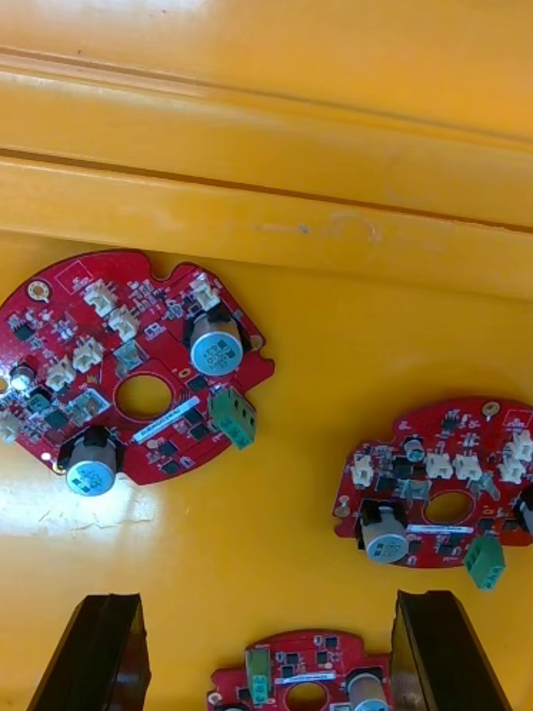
Of the two, point x=196, y=670 and point x=349, y=159, the farther is point x=196, y=670.
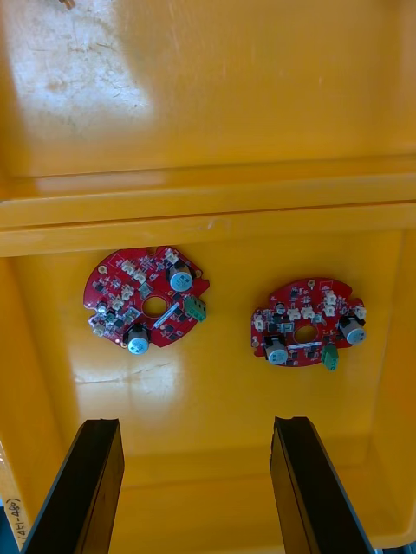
Of the two, point x=388, y=116 and point x=205, y=468, the farther is point x=205, y=468.
